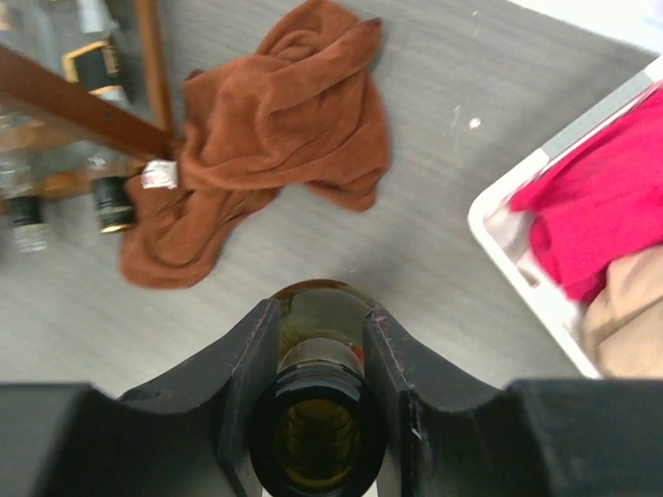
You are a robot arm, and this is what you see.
**What's the depth to the spot at pixel [313, 422]? Reply in plain English.**
Roughly 91 mm from the viewpoint.

**How far away does the spot at pixel [168, 195] sit from the point where this was shot? Reply in plain English.**
398 mm or so.

**If you measured from the camera, how much farther would the spot at pixel [74, 231] be than the spot at pixel [607, 298]? Reply in plain English.**
The gap is 170 mm.

**The spot at pixel [219, 64] is how far from the camera? Reply in plain English.**
434 mm, roughly.

